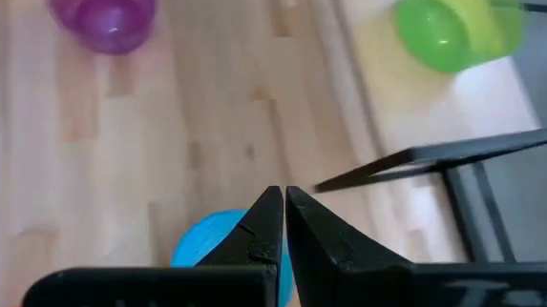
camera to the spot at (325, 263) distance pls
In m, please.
Maybe 0.067 m.

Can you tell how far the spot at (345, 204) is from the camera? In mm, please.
That's 411 mm.

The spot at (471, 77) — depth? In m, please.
The depth is 0.325 m.

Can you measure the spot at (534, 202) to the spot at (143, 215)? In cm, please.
It's about 199.7 cm.

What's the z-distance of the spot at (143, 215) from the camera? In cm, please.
Somewhere near 33.5 cm.

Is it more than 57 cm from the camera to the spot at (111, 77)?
no

